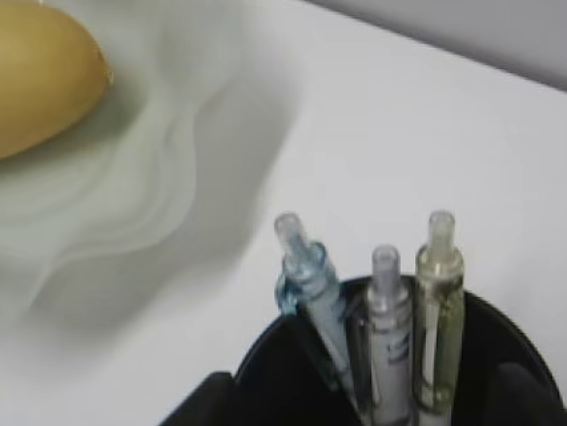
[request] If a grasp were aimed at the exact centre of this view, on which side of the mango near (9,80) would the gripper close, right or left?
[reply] right
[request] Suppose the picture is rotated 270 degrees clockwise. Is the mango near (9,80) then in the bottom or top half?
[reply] bottom
